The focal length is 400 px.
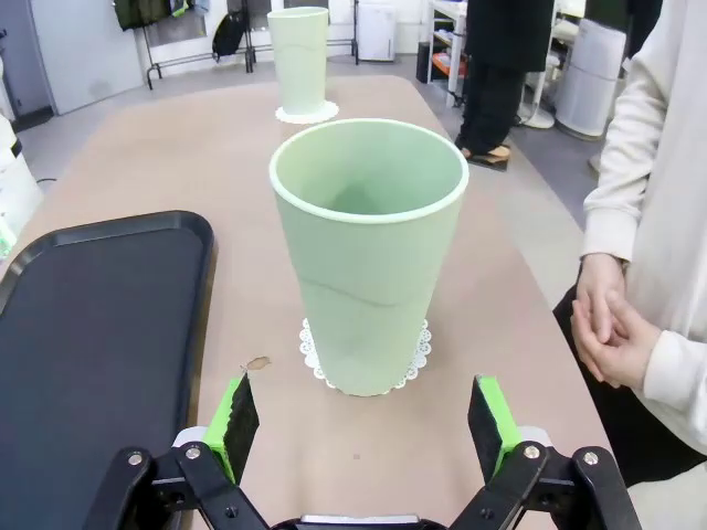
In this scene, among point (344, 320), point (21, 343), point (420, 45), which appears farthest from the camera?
point (420, 45)

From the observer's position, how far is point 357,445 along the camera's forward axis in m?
0.238

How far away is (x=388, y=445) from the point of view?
0.238 metres

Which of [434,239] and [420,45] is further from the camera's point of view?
[420,45]

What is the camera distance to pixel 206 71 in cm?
334.6

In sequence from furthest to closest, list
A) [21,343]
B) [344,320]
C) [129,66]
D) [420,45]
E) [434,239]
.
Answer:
1. [129,66]
2. [420,45]
3. [21,343]
4. [344,320]
5. [434,239]

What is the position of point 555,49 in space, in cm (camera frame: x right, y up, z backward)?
(150.0, 171.9, -243.1)

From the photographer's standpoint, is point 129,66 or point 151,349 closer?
point 151,349

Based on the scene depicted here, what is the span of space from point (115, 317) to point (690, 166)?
538 mm

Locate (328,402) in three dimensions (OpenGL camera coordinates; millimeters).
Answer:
(-19, -85, -259)

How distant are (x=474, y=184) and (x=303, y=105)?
11.44 inches

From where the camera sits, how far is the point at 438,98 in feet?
8.842

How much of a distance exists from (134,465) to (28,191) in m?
0.743

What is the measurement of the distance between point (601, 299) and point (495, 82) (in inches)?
70.59

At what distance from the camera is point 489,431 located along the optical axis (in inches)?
4.39

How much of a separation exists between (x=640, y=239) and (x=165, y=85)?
12.822 feet

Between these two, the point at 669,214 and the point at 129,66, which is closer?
the point at 669,214

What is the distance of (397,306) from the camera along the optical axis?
0.592 ft

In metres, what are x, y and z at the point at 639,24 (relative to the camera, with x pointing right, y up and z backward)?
(1.459, 1.300, -1.392)

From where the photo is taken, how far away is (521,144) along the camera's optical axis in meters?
2.330

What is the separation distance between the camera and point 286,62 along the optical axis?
0.509m

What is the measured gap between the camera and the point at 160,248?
36.1cm

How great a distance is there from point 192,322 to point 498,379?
23.3 cm
